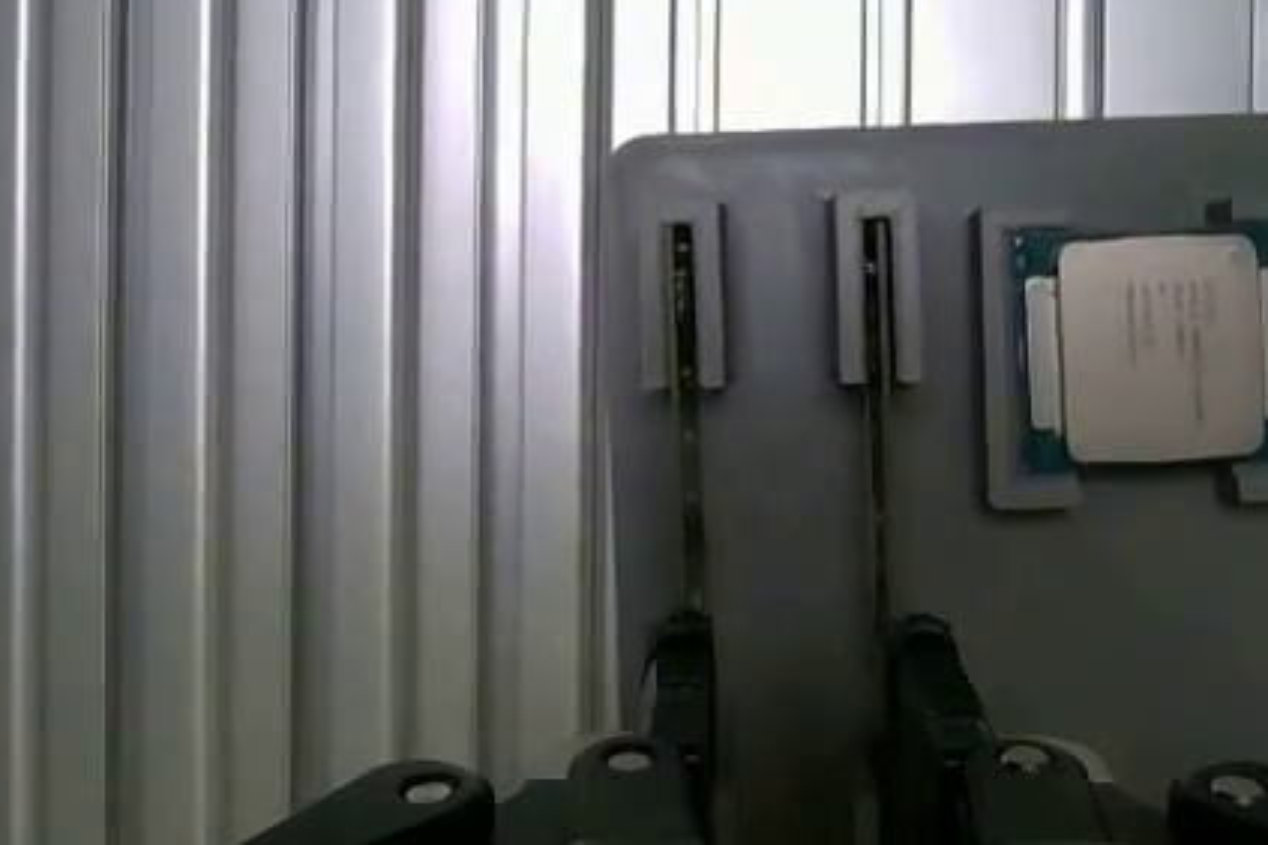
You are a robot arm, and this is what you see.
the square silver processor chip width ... 0.038 m
